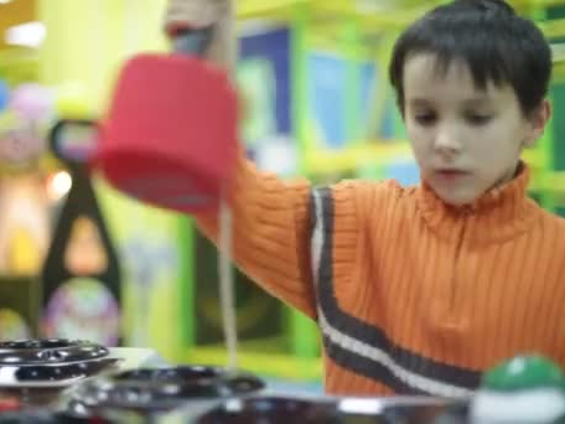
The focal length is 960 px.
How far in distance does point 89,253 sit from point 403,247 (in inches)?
77.8

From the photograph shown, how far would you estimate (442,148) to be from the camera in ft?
2.11

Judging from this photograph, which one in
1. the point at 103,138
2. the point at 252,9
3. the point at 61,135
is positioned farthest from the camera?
the point at 252,9

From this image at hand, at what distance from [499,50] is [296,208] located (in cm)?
19

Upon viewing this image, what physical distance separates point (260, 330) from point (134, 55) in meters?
2.81

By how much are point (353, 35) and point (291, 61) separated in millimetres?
239

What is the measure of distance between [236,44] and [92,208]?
2.06 m

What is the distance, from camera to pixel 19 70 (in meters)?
4.28

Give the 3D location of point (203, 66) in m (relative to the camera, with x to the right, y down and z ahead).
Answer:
(-0.04, -0.07, 0.44)

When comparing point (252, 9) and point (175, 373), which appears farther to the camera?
point (252, 9)

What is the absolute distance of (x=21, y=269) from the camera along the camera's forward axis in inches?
111

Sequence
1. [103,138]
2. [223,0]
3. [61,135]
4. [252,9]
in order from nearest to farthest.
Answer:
[103,138] → [223,0] → [61,135] → [252,9]

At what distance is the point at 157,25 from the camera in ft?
10.2

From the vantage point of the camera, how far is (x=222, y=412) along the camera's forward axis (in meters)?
0.49

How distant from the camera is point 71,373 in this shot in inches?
26.1

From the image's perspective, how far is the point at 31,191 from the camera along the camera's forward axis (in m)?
2.89

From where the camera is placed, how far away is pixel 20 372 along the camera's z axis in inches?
26.0

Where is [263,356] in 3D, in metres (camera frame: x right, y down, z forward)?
(-0.06, 0.46, 3.05)

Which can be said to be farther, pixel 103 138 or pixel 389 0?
pixel 389 0

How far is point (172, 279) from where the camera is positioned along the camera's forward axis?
129 inches

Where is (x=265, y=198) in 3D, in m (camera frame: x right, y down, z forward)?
(-0.01, -0.01, 0.71)

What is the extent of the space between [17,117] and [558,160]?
201 centimetres

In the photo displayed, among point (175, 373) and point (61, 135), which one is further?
point (61, 135)
